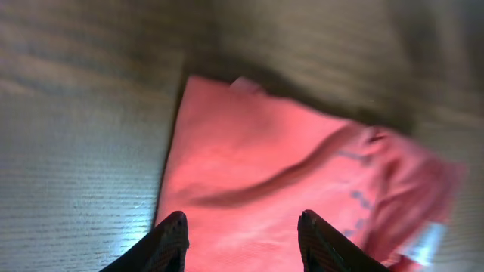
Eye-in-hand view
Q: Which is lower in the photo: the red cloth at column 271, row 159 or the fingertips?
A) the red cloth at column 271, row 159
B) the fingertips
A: B
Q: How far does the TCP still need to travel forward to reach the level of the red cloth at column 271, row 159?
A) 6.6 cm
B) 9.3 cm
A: B
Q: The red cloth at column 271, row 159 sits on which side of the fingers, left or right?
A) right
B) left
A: A
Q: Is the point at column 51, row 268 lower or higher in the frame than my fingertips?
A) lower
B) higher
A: A
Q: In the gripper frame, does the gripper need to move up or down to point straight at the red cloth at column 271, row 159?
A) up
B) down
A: B
